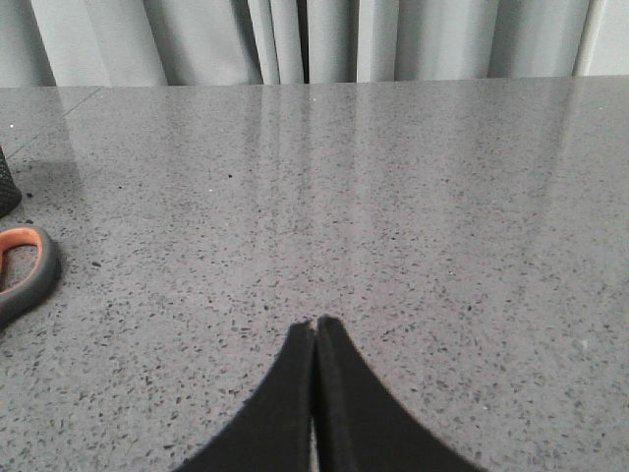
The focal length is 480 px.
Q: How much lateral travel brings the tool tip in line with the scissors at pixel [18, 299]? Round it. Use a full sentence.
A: Taken left-right from the claw, the scissors at pixel [18, 299] is located 14 cm left.
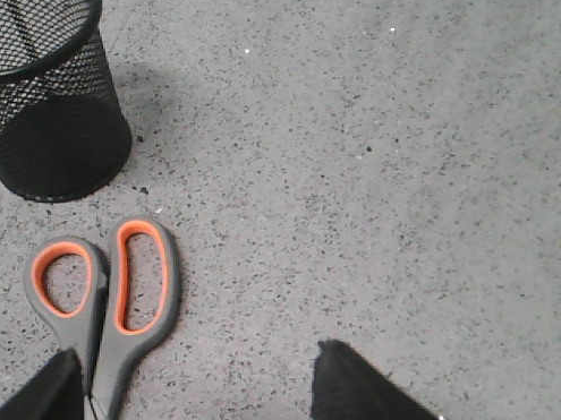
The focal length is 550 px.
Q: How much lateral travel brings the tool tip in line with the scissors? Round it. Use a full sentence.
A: Taken left-right from the claw, the scissors is located 4 cm left.
